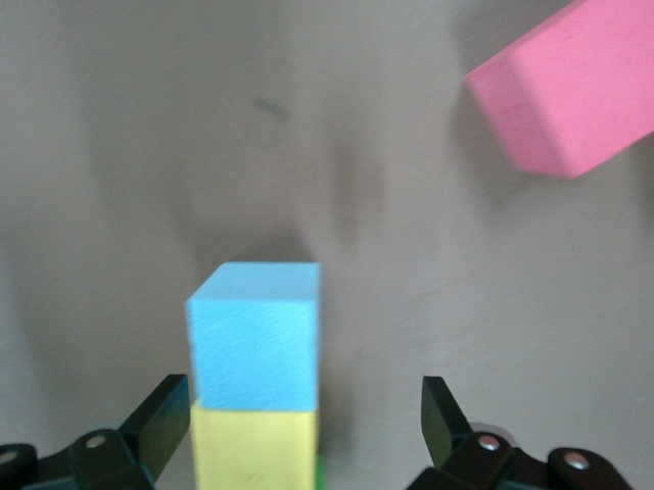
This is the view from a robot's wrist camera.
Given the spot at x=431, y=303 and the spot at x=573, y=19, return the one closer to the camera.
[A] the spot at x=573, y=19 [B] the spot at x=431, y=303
[A] the spot at x=573, y=19
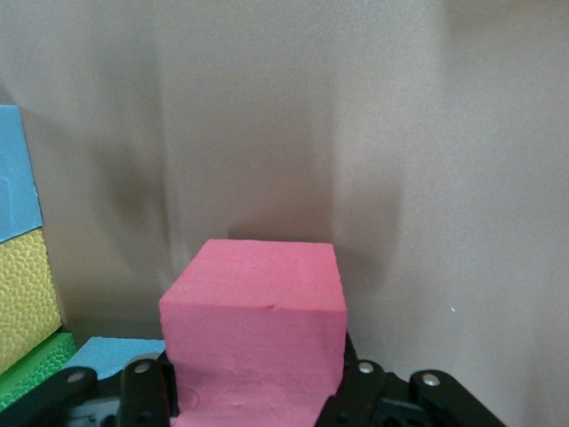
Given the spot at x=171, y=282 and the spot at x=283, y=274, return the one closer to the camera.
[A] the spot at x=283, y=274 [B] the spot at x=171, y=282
[A] the spot at x=283, y=274
